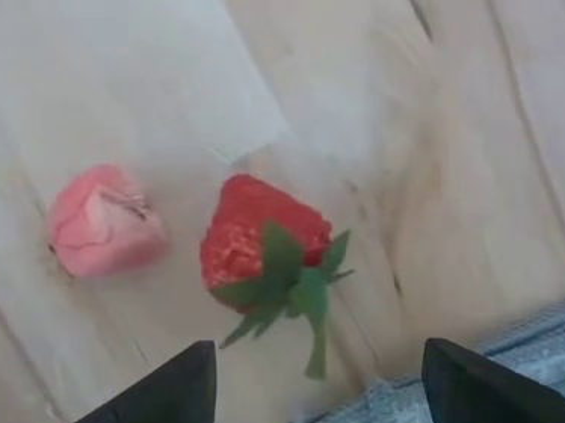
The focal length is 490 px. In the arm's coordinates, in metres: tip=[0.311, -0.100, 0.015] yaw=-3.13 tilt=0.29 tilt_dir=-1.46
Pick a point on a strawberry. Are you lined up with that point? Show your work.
Strawberry: pixel (266, 247)
Where the gripper would land: (314, 330)
Offset right in the picture ≈ -0.012 m
Offset up in the picture ≈ 0.024 m
Picture right, in the arm's axes = (cos(yaw), sin(yaw)) = (cos(-3.13), sin(-3.13)) = (-1.000, -0.012)
Picture up, in the arm's axes = (-sin(yaw), cos(yaw)) = (0.012, -1.000)
Move = offset right × picture right + offset up × picture up = -0.012 × (-1.000, -0.012) + 0.024 × (0.012, -1.000) = (0.012, -0.024) m
Target = tip + move = (0.311, -0.100) + (0.012, -0.024) = (0.323, -0.124) m
Distance to move = √(0.012² + (-0.024)²) = 0.027 m
Lined up (within 0.02 m)? 0.027 ≥ 0.02, so no
